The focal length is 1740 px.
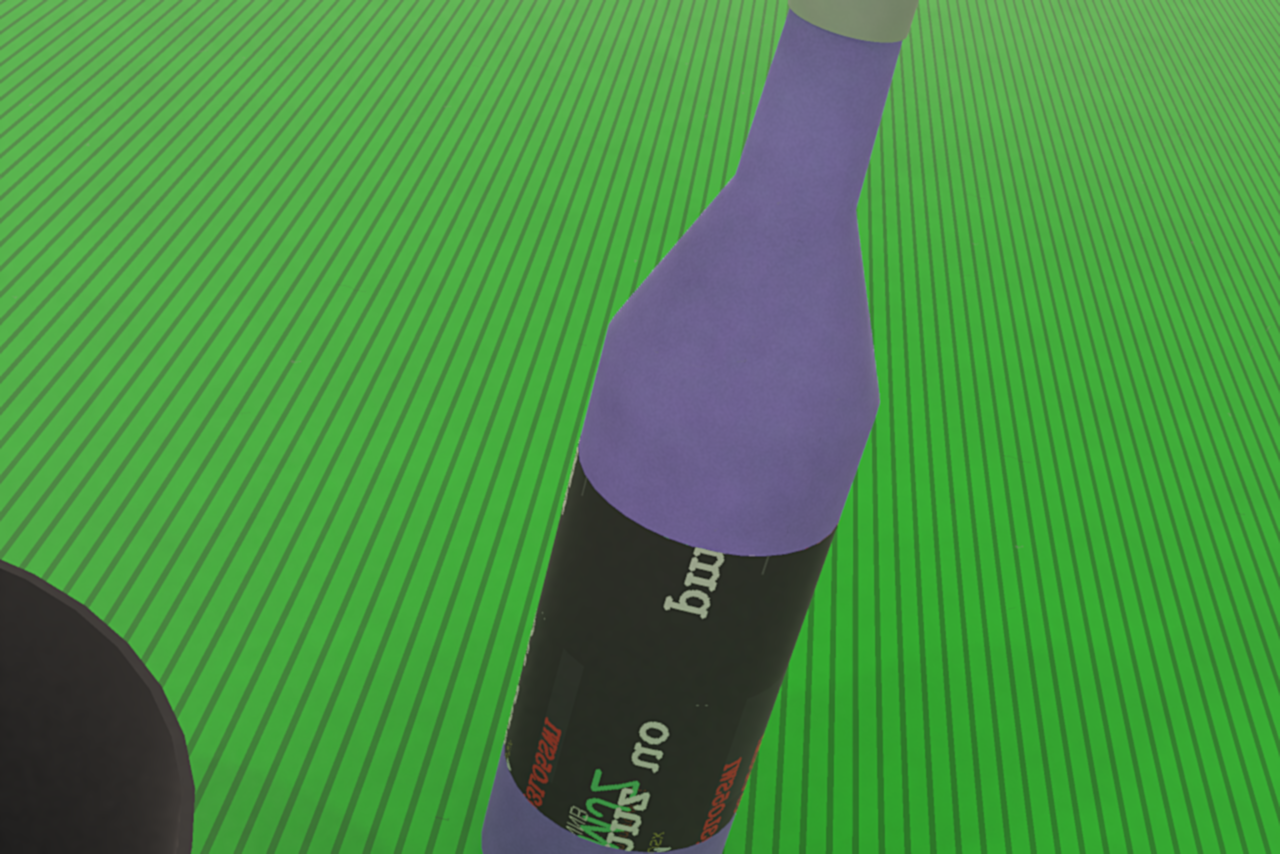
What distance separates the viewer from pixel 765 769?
2.024 ft

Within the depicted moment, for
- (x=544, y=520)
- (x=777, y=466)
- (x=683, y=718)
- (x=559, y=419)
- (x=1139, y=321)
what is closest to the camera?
(x=777, y=466)

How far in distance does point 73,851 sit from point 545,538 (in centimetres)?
27.4

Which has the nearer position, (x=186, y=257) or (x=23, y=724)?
(x=23, y=724)

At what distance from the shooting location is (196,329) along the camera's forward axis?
0.78 metres

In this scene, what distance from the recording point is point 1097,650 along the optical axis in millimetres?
728

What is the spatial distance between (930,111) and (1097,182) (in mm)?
132

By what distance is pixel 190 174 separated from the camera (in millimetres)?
906

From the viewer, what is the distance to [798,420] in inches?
17.30

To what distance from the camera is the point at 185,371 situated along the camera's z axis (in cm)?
74.8

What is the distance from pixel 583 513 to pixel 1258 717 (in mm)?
372

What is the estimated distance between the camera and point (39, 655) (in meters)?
0.45

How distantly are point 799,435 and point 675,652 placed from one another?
74mm

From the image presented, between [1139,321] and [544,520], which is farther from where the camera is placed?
[1139,321]

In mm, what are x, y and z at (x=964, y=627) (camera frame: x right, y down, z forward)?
(134, 83, 720)

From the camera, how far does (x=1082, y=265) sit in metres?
1.08

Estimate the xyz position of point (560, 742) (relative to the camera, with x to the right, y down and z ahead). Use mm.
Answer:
(-23, 91, 502)

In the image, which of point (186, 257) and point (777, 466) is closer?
point (777, 466)

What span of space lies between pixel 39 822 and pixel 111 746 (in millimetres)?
52

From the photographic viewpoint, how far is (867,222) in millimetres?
1060

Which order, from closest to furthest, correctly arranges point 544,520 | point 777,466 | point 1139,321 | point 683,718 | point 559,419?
point 777,466
point 683,718
point 544,520
point 559,419
point 1139,321

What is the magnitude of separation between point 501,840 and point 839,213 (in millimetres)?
227

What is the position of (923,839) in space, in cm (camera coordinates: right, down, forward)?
(9.8, 14.3, 60.5)
